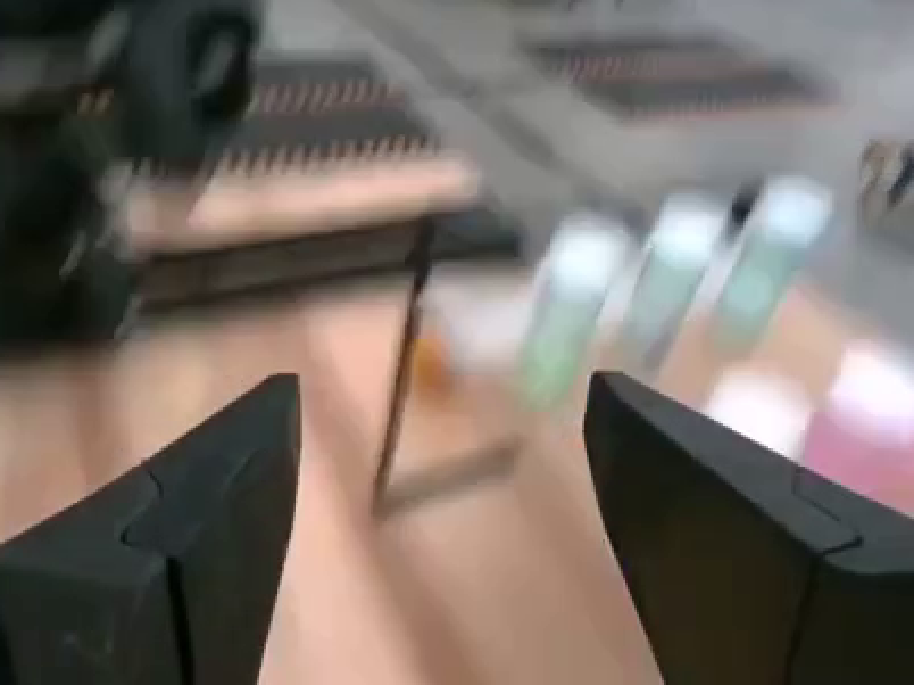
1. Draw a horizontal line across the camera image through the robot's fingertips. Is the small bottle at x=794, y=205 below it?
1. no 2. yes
1.
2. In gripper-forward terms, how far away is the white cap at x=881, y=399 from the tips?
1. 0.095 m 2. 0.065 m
1.
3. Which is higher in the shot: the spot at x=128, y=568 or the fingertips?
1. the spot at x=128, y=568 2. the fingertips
2.
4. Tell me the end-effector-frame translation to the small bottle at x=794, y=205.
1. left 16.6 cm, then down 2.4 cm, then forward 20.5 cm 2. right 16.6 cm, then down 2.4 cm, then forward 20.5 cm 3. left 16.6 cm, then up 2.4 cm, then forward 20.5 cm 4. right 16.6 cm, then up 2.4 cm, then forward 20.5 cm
2.
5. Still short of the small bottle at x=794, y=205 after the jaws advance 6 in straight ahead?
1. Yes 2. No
1.
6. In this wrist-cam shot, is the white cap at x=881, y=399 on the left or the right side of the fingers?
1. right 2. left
1.
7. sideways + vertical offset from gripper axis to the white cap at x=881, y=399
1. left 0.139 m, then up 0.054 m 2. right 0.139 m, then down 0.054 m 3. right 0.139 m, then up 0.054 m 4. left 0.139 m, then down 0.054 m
2.
